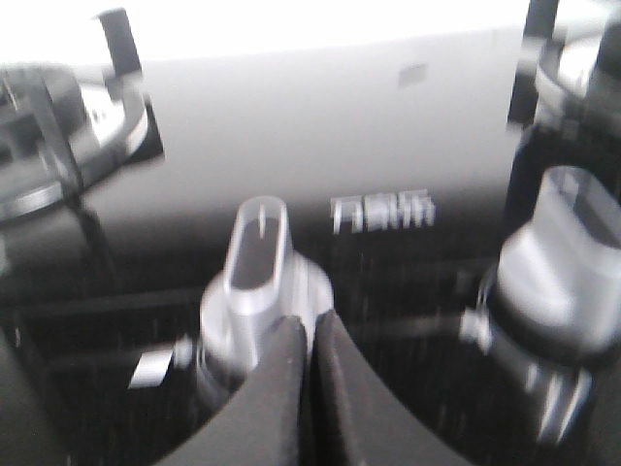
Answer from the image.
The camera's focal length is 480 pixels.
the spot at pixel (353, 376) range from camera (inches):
3.1
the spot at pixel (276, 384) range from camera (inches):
3.1
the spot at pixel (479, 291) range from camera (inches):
7.2
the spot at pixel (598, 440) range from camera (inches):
5.3
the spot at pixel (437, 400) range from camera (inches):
5.8
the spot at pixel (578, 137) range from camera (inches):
10.7
